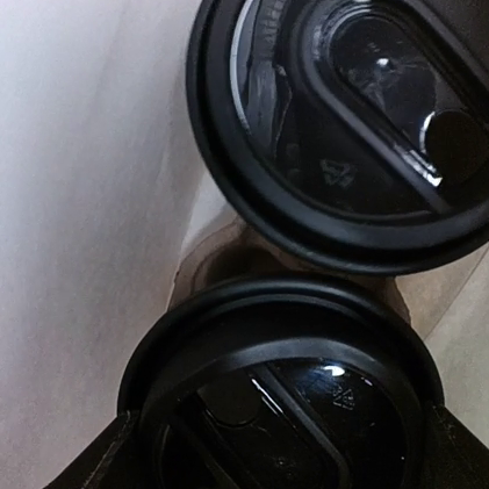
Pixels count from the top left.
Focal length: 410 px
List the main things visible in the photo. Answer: Two cups with black lids, a brown cardboard-like holder
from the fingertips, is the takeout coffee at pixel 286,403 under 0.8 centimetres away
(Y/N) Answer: N
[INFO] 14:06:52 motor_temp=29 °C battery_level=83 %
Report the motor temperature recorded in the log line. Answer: The recorded motor temperature is 29 °C.
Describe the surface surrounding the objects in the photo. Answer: It is a pale, mostly plain surface that looks whitish or light grey.
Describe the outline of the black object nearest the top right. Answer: Round
